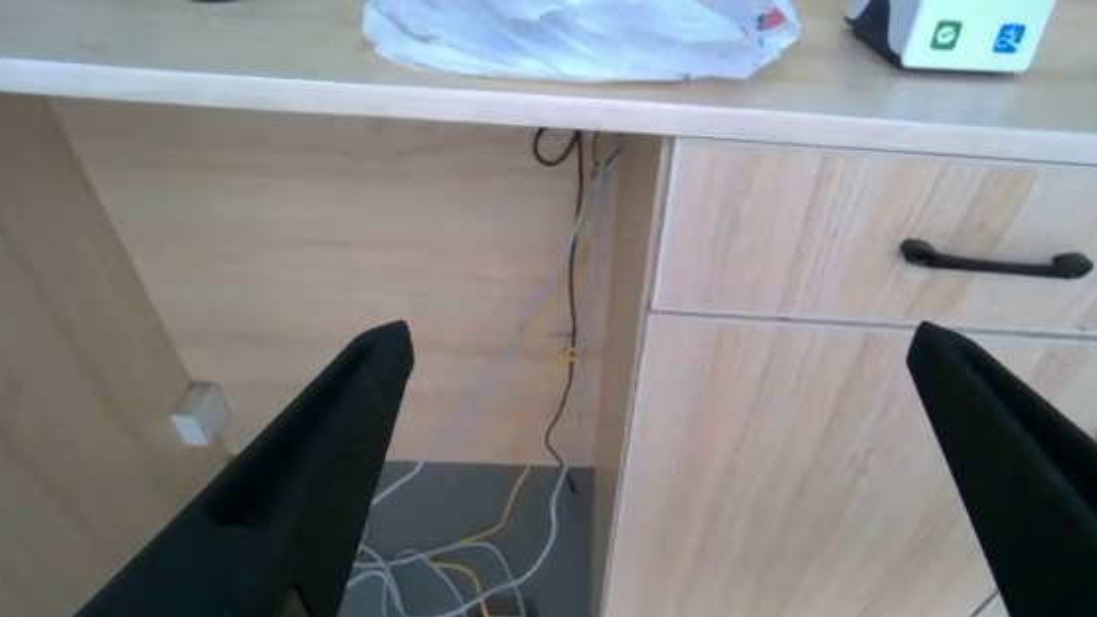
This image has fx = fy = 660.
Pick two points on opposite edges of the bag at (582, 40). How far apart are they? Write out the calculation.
True size ≈ 24.8 cm
Edges: (370, 40), (795, 40)
Size in pixels = 795 - 370 = 425 px
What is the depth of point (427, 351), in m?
1.11
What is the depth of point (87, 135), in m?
0.86
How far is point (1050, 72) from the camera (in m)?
0.44
